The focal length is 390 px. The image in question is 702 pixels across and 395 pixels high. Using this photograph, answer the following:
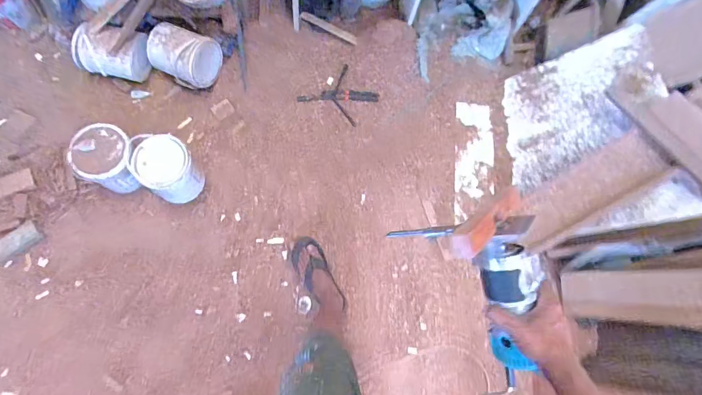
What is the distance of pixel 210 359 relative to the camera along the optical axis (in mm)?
1345

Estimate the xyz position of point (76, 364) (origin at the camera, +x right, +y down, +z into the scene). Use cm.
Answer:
(-96.5, 58.6, 132.9)

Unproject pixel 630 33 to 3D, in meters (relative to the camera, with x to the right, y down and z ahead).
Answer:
(0.980, -0.576, 1.429)

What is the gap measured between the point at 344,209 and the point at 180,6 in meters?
0.989

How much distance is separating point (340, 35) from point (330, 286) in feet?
3.475

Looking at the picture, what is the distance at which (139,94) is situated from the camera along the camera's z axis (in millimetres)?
1638

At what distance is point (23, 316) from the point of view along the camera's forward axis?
135.2 centimetres

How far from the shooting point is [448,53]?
179.3 cm

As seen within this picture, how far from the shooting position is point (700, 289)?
1187 millimetres

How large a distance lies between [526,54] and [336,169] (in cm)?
108.1

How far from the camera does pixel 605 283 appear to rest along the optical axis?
1398mm

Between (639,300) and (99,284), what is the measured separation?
187.7cm

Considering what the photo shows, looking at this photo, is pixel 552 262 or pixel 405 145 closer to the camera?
pixel 552 262

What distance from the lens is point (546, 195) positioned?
54.68 inches

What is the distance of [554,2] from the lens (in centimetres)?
188.2

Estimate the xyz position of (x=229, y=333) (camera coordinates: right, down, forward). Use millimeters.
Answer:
(-431, 480, 1362)

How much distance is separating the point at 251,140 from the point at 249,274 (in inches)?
21.15

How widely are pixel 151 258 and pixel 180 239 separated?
126 millimetres

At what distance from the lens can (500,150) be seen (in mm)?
1653
